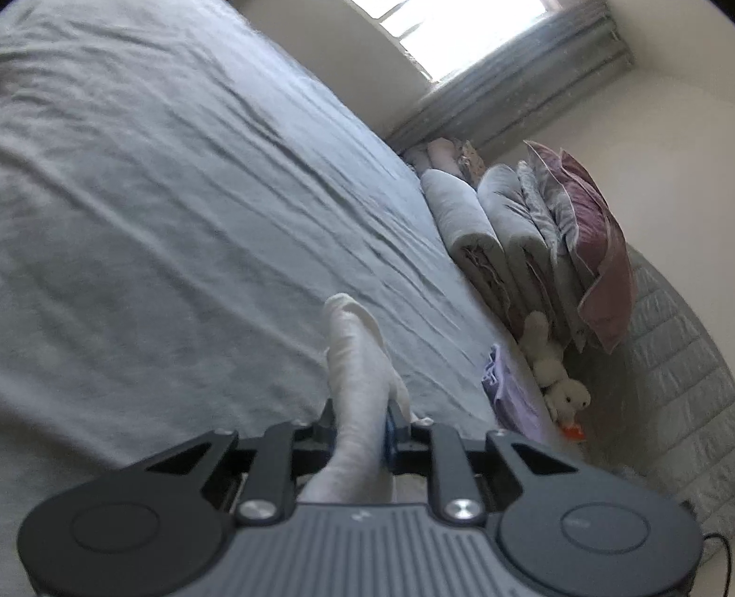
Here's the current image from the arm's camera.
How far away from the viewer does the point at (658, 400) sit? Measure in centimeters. approximately 82.4 cm
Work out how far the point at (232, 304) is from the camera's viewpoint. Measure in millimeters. approximately 189 mm
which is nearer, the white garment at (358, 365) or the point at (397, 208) the white garment at (358, 365)
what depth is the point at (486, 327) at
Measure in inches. approximately 28.3 in
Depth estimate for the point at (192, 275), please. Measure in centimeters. approximately 17.5 cm
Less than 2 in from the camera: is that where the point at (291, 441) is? no
